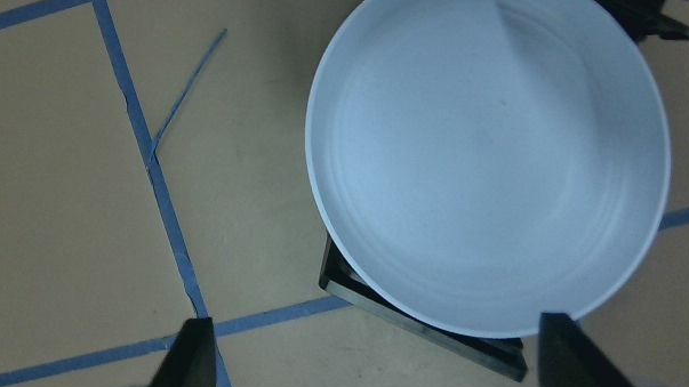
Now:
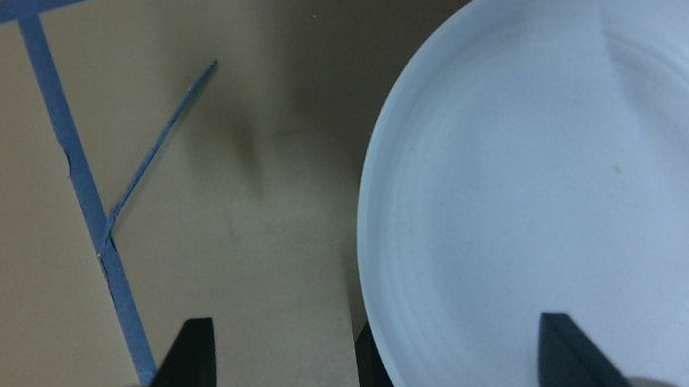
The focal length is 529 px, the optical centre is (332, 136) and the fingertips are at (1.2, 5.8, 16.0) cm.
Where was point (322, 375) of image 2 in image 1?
[304, 258]
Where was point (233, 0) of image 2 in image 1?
out of view
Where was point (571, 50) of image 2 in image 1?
[471, 17]
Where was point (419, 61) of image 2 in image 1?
[353, 20]
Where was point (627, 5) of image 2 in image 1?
out of view
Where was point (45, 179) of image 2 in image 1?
[110, 114]
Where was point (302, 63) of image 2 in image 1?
[285, 30]
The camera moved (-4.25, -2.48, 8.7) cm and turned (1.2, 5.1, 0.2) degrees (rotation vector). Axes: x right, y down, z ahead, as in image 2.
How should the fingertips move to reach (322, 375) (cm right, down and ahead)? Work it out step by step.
Match in image 1: (304, 258)
Lens distortion: small
With the camera's turn undone = (304, 258) rotated by (-1.2, -5.1, -0.2) degrees = (257, 271)
Parallax in y = 271 − 375 = -104 px
Pixels from centre = 271 − 136 = 135 px
Depth = (focal length × move down − pixels from centre × move ahead) ÷ parallax = (529 × (-2.48) − 135 × 8.7) ÷ (-104) = (-1311.92 − 1174.5) ÷ (-104) = -2486.42 ÷ (-104) = 23.9 cm
Right of the camera = (x − centre x) × depth ÷ focal length = (322 − 332) × 23.9 ÷ 529 = -0.5 cm
Down from the camera = (y − centre y) × depth ÷ focal length = (375 − 136) × 23.9 ÷ 529 = 10.8 cm
From the fingertips = (right, down, depth) − fingertips = (-0.5, 10.8, 23.9) − (1.2, 5.8, 16.0) = (-1.7, 5.0, 7.9) cm
Between the fingers? no
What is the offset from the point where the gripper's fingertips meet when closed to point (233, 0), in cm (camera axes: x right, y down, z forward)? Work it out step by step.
Match in image 1: out of view, so can't triangulate
Depth by eye ≈ 22.1 cm
Right of the camera = (x − centre x) × depth ÷ focal length = (233 − 332) × 22.1 ÷ 529 = -4.1 cm
Down from the camera = (y − centre y) × depth ÷ focal length = (0 − 136) × 22.1 ÷ 529 = -5.7 cm
From the fingertips = (right, down, depth) − fingertips = (-4.1, -5.7, 22.1) − (1.2, 5.8, 16.0) = (-5.3, -11.5, 6.1) cm
Between the fingers? no
